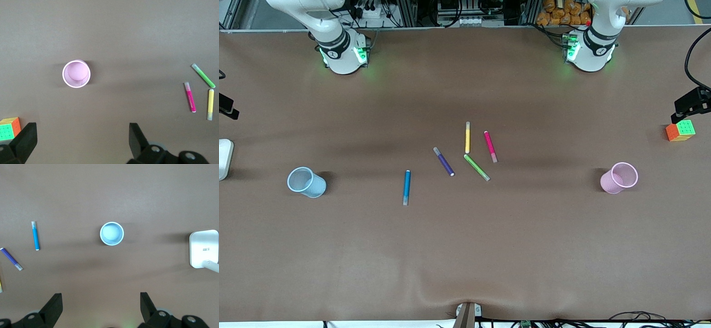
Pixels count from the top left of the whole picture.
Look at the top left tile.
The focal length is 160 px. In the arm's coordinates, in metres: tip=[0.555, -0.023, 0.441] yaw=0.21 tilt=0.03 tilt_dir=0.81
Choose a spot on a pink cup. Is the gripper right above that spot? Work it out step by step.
Pink cup: at (76, 73)
Going straight down, the gripper lands at: (88, 81)
Error right in the picture ≈ -0.042 m
Error up in the picture ≈ 0.033 m
Picture right, in the arm's axes = (cos(yaw), sin(yaw)) = (cos(0.21), sin(0.21)) = (0.978, 0.208)
Picture up, in the arm's axes = (-sin(yaw), cos(yaw)) = (-0.208, 0.978)
Move = error right × picture right + error up × picture up = -0.042 × (0.978, 0.208) + 0.033 × (-0.208, 0.978) = (-0.048, 0.024) m
Goal = tip + move = (0.555, -0.023) + (-0.048, 0.024) = (0.507, 0.001) m
Length of the move = √((-0.048)² + 0.024²) = 0.054 m
Lined up (within 0.02 m)? 0.054 ≥ 0.02, so no
